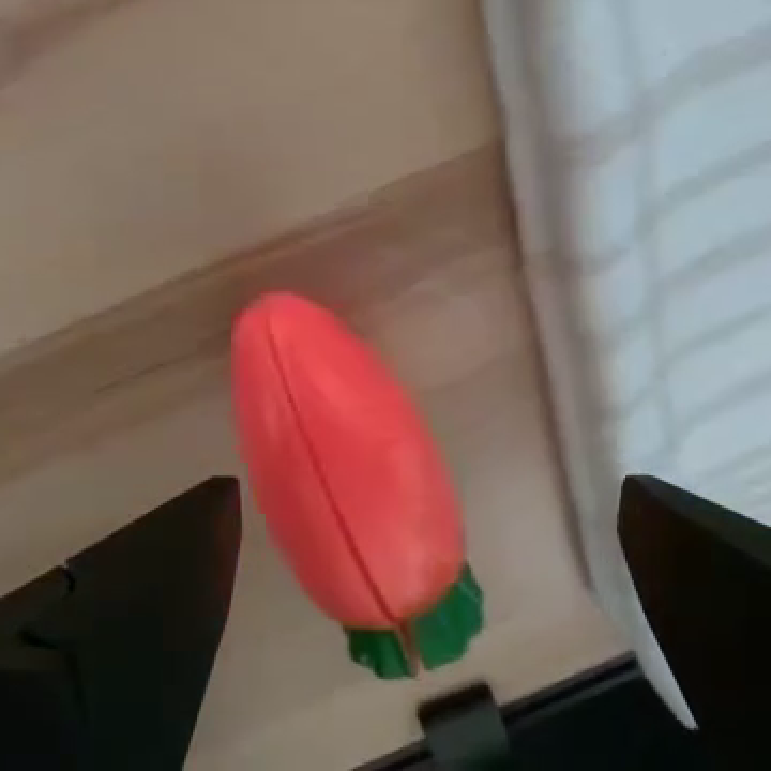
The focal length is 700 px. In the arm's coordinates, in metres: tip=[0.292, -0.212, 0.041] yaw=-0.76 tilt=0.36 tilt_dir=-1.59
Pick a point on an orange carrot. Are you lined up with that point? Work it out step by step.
Orange carrot: pixel (350, 491)
Spot straight below the gripper: (405, 442)
Error right in the picture ≈ -0.011 m
Error up in the picture ≈ -0.005 m
Picture right, in the arm's axes = (cos(yaw), sin(yaw)) = (cos(-0.76), sin(-0.76)) = (0.725, -0.689)
Picture up, in the arm's axes = (-sin(yaw), cos(yaw)) = (0.689, 0.725)
Move = error right × picture right + error up × picture up = -0.011 × (0.725, -0.689) + (-0.005) × (0.689, 0.725) = (-0.011, 0.004) m
Goal = tip + move = (0.292, -0.212) + (-0.011, 0.004) = (0.281, -0.208) m
Length of the move = √((-0.011)² + 0.004²) = 0.012 m
Lined up (within 0.02 m)? 0.012 < 0.02, so yes
